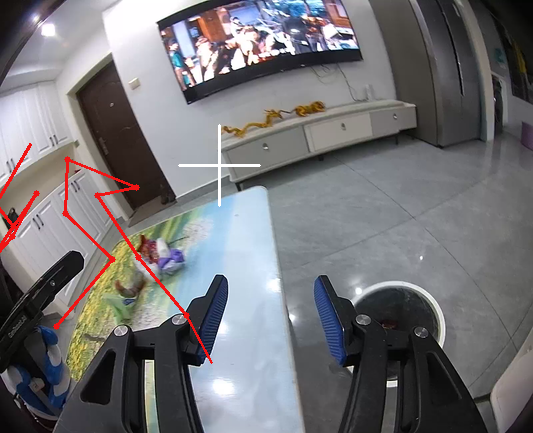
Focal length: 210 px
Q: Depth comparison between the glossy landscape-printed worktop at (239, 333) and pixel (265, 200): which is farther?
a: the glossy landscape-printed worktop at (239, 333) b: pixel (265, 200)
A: b
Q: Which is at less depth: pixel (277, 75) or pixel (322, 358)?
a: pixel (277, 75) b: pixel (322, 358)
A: b
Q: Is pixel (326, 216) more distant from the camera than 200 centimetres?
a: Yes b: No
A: b
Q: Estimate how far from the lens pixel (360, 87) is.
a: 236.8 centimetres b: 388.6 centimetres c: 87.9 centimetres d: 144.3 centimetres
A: d
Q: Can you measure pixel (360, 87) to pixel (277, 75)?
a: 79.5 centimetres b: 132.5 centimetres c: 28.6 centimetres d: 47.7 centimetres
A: a
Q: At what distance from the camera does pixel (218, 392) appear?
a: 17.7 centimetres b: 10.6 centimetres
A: a
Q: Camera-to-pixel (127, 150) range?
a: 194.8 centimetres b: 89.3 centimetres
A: a
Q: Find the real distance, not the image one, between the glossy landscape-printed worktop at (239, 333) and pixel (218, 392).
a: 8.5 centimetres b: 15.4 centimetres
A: a
